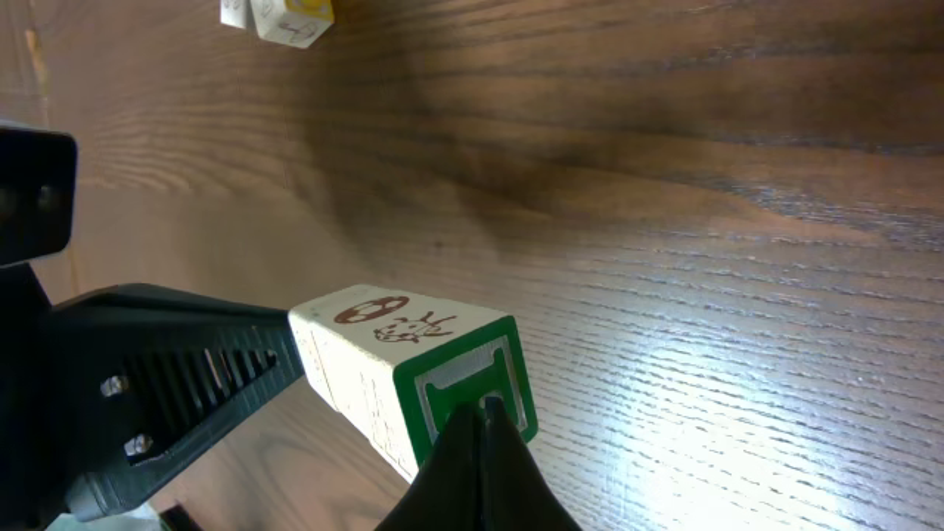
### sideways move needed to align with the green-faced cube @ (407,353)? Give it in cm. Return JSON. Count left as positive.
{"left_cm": 1.2}

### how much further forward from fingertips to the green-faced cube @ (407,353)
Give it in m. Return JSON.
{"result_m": 0.011}

